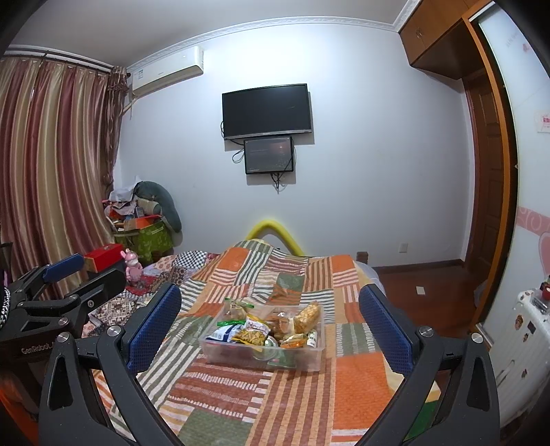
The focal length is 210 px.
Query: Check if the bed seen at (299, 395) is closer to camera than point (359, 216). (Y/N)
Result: Y
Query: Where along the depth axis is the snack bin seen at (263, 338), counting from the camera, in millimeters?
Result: 393 millimeters
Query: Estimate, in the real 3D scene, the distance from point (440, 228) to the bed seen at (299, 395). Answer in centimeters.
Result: 210.3 centimeters
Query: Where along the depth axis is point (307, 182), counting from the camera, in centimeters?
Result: 170.8 centimeters
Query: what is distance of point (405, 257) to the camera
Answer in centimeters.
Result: 172.9 centimeters
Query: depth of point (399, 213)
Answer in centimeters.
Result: 163.7 centimeters
